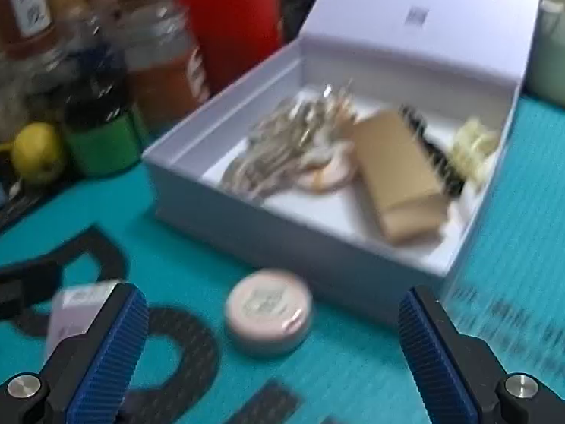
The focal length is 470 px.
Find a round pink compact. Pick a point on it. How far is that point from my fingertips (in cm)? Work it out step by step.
Where the fingertips would meet: at (276, 294), depth ≈ 12.9 cm
Round pink compact: at (269, 311), depth ≈ 25.4 cm
Forward = object depth - fingertip depth = 25.4 - 12.9 = 12.5 cm
Right of the fingertips ≈ -0.3 cm
Down from the fingertips ≈ 4.5 cm
Straight-line distance = √(forward² + right² + down²) = √(12.5² + (-0.3)² + 4.5²) = 13.3 cm
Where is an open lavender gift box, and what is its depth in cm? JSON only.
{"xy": [283, 233], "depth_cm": 27.4}
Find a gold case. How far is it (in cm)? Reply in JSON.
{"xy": [397, 176], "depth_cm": 29.9}
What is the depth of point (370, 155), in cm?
32.5
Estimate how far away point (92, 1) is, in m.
0.44
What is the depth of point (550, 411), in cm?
6.4
